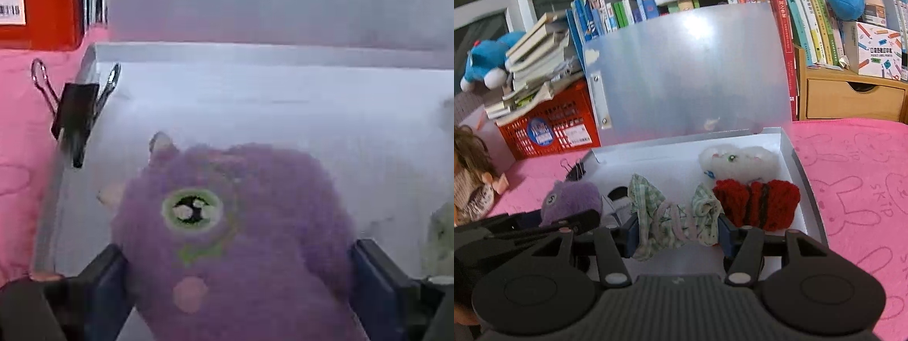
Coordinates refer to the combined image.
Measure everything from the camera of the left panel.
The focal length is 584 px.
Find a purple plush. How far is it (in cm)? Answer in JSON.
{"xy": [237, 248], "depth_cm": 13.0}
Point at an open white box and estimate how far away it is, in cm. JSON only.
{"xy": [216, 101], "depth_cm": 28.2}
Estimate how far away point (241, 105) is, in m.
0.281
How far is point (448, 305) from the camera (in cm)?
9.3
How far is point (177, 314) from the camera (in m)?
0.125
